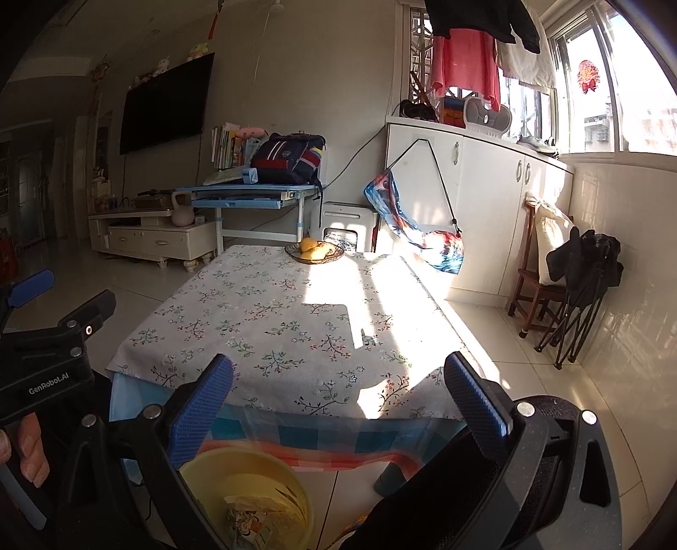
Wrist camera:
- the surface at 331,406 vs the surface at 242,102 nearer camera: surface at 331,406
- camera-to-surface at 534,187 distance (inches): 43.8
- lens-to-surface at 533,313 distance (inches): 42.1
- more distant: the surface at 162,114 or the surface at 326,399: surface at 162,114
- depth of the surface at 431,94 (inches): 54.6
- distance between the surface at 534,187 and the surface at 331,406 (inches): 62.1
